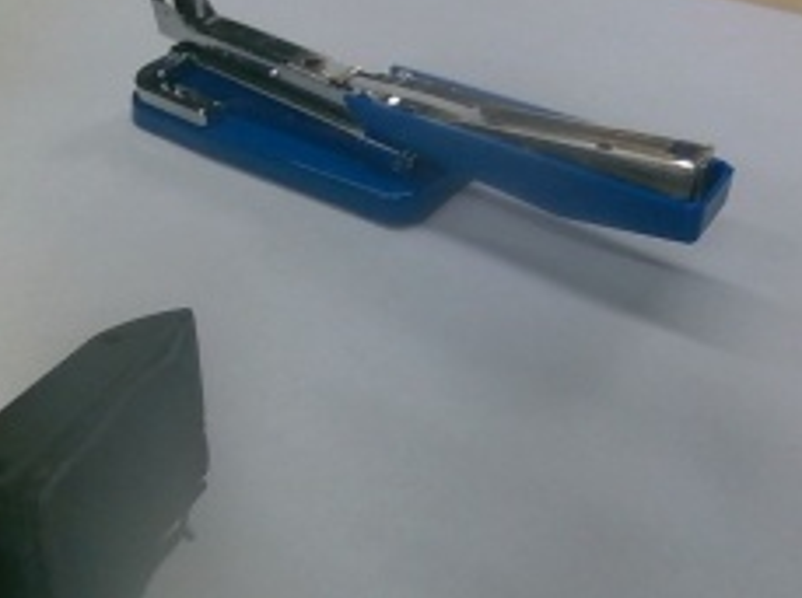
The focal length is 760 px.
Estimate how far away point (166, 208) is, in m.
0.24
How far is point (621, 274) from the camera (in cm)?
21.7
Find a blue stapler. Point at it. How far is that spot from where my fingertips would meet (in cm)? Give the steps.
Where the fingertips would meet: pixel (517, 336), depth ≈ 11.2 cm
Blue stapler: pixel (372, 141), depth ≈ 23.6 cm
Ahead = object depth - fingertip depth = 23.6 - 11.2 = 12.4 cm
Right of the fingertips ≈ -3.5 cm
Down from the fingertips ≈ -5.3 cm
Distance = √(ahead² + right² + down²) = √(12.4² + (-3.5)² + (-5.3)²) = 13.9 cm
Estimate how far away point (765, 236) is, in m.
0.23
